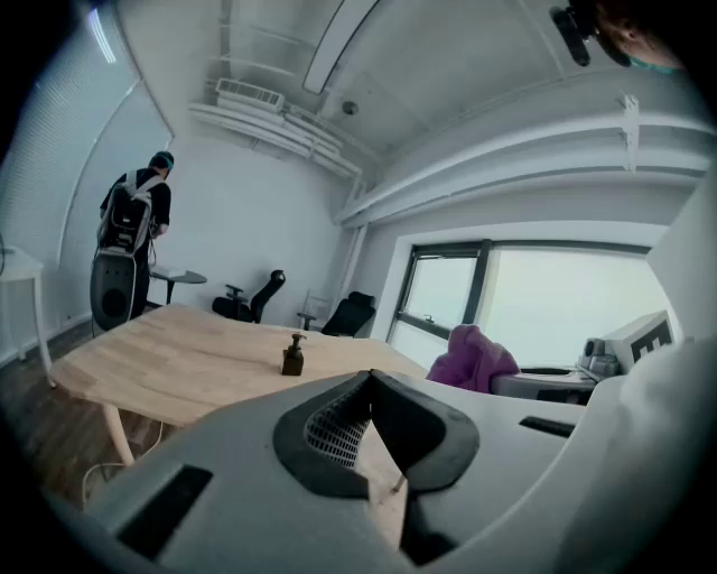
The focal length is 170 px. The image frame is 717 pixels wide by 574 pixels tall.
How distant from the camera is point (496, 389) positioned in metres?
0.129

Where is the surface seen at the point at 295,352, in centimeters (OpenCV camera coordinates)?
(-23.8, 21.6, 52.8)

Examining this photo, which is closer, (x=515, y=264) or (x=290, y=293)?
(x=515, y=264)

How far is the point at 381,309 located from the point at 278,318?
155.0cm

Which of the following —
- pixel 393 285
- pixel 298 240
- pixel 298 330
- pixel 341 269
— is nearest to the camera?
pixel 298 330

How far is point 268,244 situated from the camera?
2.171 metres

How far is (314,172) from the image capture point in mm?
2338

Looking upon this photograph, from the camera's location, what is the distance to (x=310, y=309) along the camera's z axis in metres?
2.571

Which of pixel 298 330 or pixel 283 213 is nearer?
pixel 298 330

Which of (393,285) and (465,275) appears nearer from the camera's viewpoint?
(465,275)

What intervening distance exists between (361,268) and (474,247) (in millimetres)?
1540

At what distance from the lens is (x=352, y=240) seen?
8.152 feet

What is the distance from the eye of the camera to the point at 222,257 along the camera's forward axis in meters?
1.861

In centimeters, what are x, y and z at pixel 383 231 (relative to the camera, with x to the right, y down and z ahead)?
(23.8, -77.4, 224.1)

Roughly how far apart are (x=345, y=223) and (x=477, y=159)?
6.742 feet

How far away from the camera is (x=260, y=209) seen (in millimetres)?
2044

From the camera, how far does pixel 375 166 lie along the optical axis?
248.0cm

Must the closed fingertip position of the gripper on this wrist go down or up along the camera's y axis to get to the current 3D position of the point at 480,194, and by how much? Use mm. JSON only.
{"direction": "up", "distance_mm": 800}

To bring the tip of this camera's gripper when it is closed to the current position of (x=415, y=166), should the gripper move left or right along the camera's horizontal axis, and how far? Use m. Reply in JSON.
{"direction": "right", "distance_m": 0.370}

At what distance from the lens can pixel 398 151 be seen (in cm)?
209.5

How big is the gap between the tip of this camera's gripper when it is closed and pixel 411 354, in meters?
1.879

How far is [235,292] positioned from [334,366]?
81.90 inches

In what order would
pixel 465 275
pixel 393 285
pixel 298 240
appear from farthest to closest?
pixel 298 240 → pixel 393 285 → pixel 465 275

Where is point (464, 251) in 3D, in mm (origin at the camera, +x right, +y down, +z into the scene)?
(941, -352, 1485)

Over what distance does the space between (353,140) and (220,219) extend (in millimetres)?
2141

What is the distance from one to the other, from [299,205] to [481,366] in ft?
9.126

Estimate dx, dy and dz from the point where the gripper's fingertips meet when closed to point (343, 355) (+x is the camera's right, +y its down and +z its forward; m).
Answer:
(-0.121, 0.284, 0.699)
